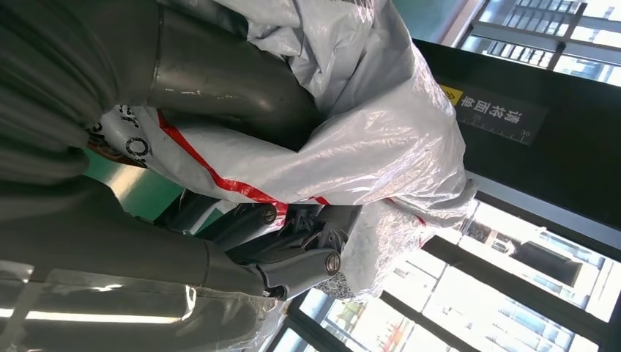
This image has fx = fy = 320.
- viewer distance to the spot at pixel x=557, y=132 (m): 0.31
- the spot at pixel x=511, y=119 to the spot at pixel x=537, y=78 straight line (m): 0.06
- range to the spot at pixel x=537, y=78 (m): 0.33
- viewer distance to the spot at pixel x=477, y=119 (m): 0.33
